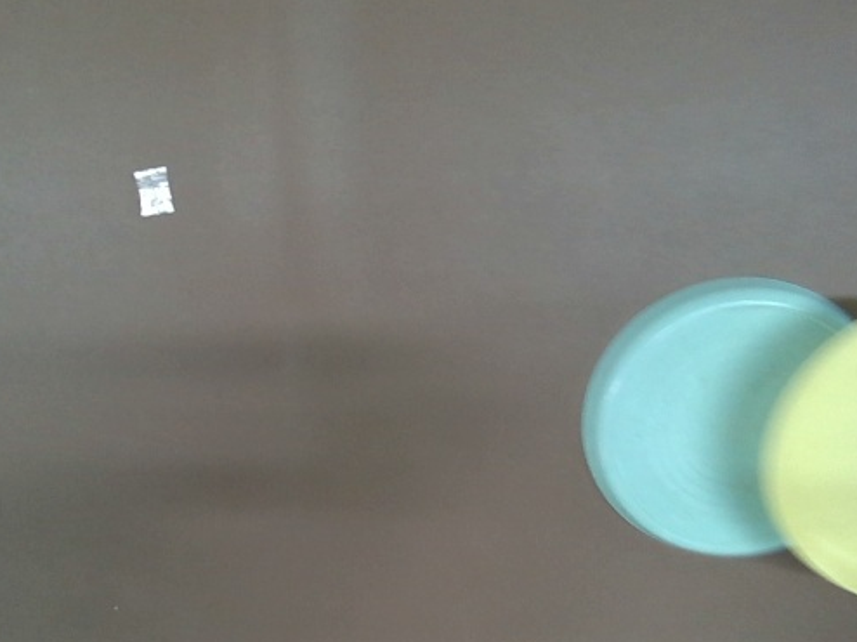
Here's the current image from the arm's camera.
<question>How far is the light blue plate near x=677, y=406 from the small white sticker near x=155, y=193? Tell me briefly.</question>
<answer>Around 0.363 metres.</answer>
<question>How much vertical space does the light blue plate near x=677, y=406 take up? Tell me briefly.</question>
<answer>It stands 0.020 metres high.</answer>
